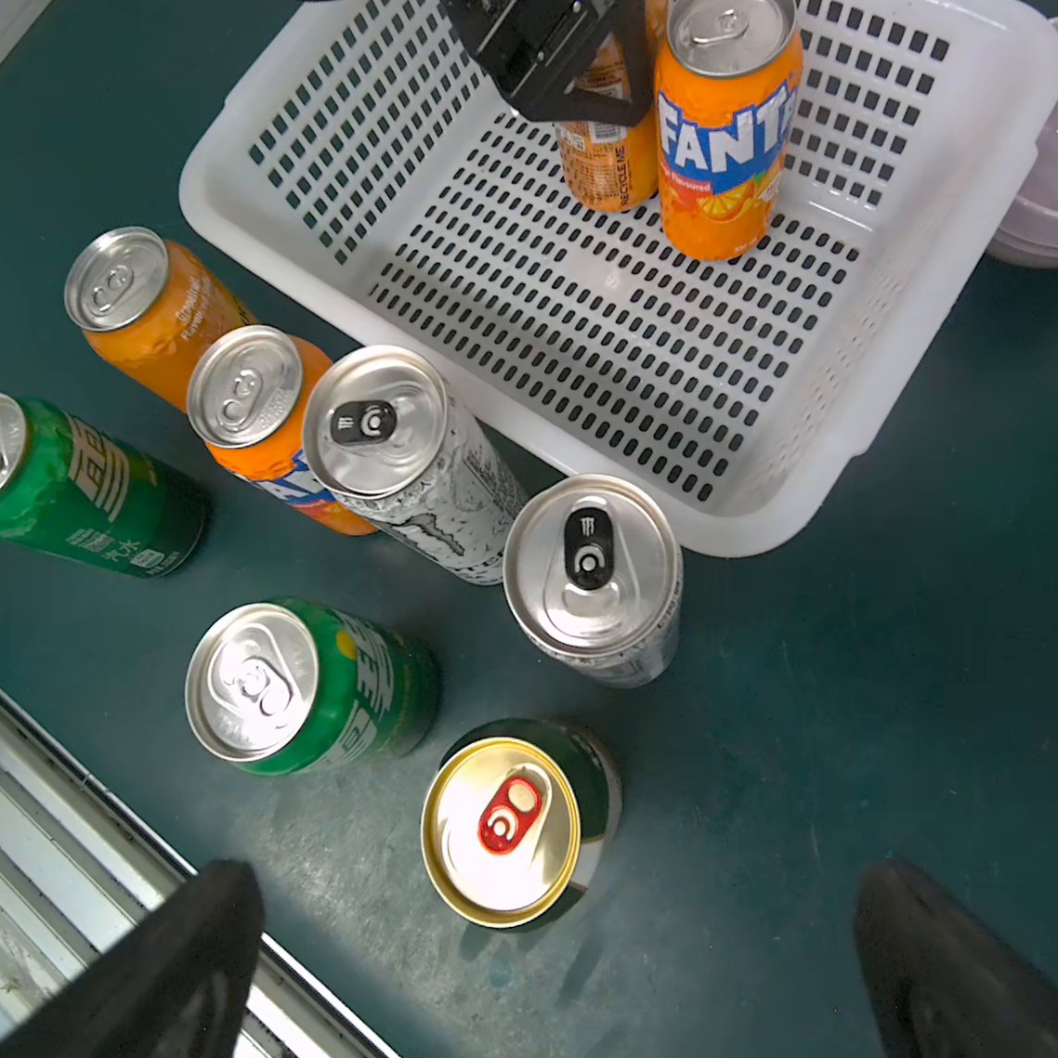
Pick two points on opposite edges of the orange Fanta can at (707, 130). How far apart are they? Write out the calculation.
Actual size ~ 5.8 cm
Edges: (659, 130), (788, 130)
Apparent size = 788 - 659 = 129 px
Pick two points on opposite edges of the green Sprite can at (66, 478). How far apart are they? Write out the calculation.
Actual size ~ 6.3 cm
Edges: (47, 552), (82, 422)
Apparent size = sqrt((82 - 47)**2 + (552 - 422)**2) = 135 px
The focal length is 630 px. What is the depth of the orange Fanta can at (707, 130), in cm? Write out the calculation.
Distance from the camera = focal length * actual size / apparent size = 630 * 5.8 / 129 = 28.3 cm
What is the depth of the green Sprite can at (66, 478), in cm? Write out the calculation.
Distance from the camera = focal length * actual size / apparent size = 630 * 6.3 / 135 = 29.4 cm
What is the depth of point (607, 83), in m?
0.293
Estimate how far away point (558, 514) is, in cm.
20.1
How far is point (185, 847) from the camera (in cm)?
34.0
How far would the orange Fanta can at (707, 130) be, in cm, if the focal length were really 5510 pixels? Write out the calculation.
Distance from the camera = focal length * actual size / apparent size = 5510 * 5.8 / 129 = 247.7 cm
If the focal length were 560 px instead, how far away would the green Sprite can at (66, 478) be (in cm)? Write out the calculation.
Distance from the camera = focal length * actual size / apparent size = 560 * 6.3 / 135 = 26.1 cm
